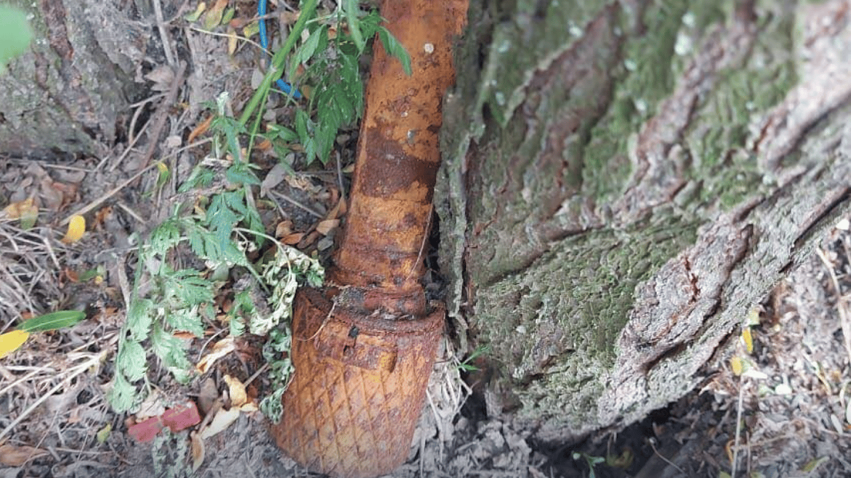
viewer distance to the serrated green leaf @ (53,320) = 33 centimeters
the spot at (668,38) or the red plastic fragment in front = the spot at (668,38)
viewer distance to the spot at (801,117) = 24 centimeters
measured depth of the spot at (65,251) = 35 centimeters
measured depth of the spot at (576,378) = 35 centimeters
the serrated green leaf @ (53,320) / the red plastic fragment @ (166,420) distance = 5 centimeters
